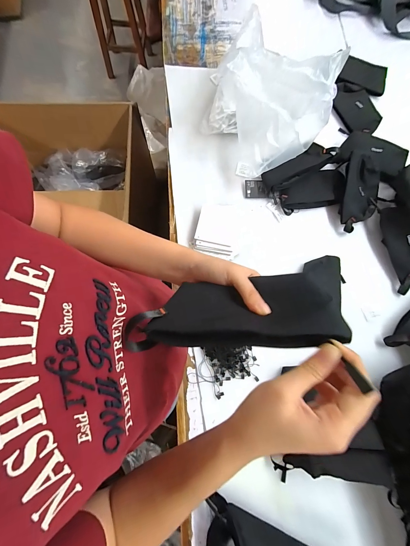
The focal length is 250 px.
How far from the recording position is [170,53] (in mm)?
773

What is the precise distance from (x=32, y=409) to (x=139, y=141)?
1.141 m

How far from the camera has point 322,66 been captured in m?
0.497

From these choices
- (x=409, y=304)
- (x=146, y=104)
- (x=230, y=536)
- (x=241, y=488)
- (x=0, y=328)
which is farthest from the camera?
(x=146, y=104)

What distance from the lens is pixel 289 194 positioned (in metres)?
0.637

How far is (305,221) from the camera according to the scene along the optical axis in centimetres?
64.4

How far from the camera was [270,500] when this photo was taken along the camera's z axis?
46.2 centimetres

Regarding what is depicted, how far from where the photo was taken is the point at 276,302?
0.258 meters

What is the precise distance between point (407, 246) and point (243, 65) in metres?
0.565

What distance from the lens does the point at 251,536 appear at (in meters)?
0.425

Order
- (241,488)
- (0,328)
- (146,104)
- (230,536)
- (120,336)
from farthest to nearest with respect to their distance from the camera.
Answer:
(146,104)
(241,488)
(230,536)
(120,336)
(0,328)

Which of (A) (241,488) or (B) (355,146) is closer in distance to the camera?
(A) (241,488)

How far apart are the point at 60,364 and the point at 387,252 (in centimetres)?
73.5

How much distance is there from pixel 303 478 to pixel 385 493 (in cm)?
15.6

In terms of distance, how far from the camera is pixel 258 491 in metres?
0.472

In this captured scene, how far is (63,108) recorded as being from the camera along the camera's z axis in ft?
2.974

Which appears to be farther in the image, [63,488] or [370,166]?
[370,166]

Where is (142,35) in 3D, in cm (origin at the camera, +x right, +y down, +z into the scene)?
(-41.6, -157.3, 162.5)

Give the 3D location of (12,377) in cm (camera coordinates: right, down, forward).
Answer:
(-13.1, 7.1, 16.7)

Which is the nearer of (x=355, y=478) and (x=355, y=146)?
(x=355, y=478)

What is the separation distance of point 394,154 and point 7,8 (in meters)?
2.560

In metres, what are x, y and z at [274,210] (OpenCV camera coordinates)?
(0.181, -0.165, 0.644)

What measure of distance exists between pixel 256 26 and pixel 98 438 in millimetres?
926
